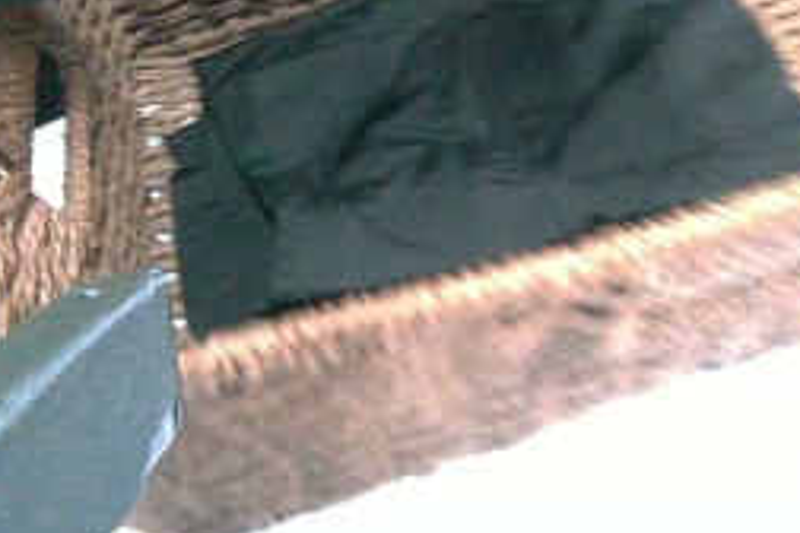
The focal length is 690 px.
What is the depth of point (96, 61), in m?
0.285
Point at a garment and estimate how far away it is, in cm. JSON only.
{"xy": [534, 96], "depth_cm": 29.4}
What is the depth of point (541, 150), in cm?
27.9
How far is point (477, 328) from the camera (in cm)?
14.5
